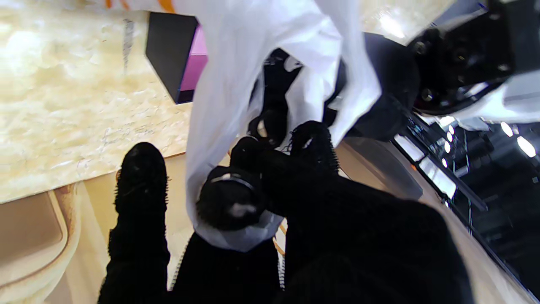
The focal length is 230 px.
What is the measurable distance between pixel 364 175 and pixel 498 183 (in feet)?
9.476

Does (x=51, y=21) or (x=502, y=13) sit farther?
(x=51, y=21)

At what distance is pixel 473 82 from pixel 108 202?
1.494ft

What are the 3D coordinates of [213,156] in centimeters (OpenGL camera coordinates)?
(-1.9, -0.2, -9.6)

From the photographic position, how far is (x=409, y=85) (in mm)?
163

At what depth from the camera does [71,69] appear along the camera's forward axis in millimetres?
220

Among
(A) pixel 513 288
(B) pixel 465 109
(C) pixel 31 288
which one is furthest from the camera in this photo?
(A) pixel 513 288

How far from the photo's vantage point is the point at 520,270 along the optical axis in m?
2.007

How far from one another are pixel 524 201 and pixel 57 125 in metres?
3.500

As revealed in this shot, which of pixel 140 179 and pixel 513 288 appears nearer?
pixel 140 179

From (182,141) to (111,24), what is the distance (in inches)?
10.28

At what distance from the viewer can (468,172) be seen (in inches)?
106.29

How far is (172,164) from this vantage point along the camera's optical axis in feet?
1.564

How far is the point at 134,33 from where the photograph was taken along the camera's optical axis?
0.227 meters

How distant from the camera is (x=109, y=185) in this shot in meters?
0.383

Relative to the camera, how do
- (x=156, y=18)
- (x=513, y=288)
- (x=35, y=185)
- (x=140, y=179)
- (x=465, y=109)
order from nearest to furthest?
(x=140, y=179)
(x=465, y=109)
(x=156, y=18)
(x=35, y=185)
(x=513, y=288)

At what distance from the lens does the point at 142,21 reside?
0.726 feet

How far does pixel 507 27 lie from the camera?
11.7 centimetres

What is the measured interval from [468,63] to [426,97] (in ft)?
0.126

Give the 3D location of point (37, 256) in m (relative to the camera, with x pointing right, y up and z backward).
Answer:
(-0.277, -0.133, -0.283)

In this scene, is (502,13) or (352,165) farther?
(352,165)

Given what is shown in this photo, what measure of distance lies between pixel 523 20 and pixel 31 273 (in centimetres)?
48.4

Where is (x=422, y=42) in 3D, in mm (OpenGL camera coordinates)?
(125, 83, -175)
